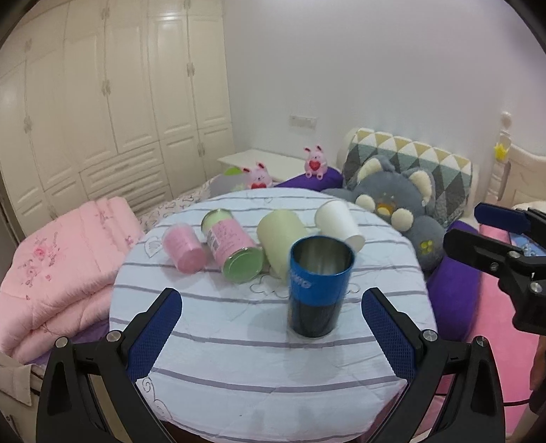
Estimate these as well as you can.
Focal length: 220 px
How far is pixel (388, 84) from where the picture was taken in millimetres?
882 mm.
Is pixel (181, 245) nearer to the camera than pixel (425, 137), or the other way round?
Pixel (181, 245).
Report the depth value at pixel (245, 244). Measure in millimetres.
303 mm.
